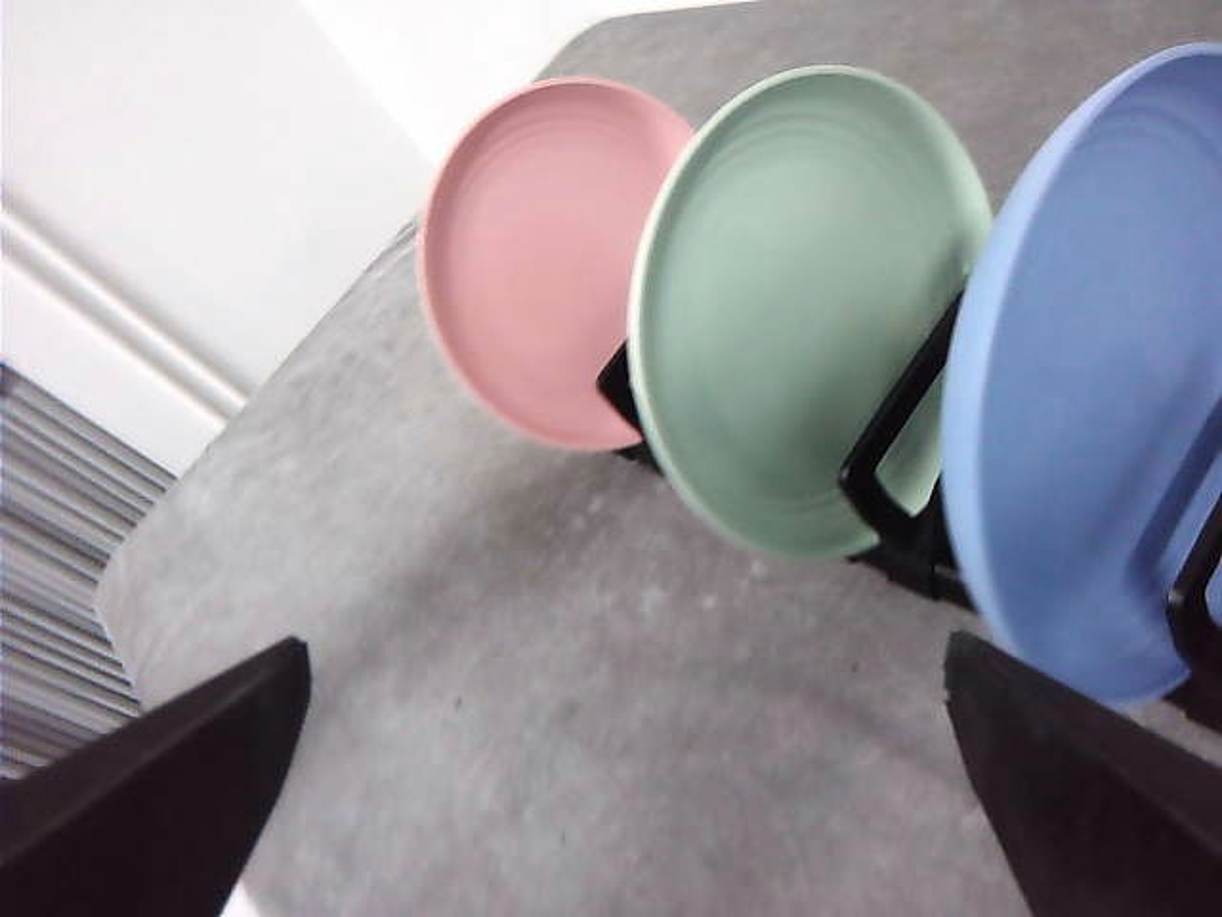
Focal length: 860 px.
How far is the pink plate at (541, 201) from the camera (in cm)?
46.3
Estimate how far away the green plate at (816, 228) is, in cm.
34.4
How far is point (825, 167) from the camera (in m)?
0.36
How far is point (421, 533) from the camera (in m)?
0.59
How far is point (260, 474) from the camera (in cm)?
75.6
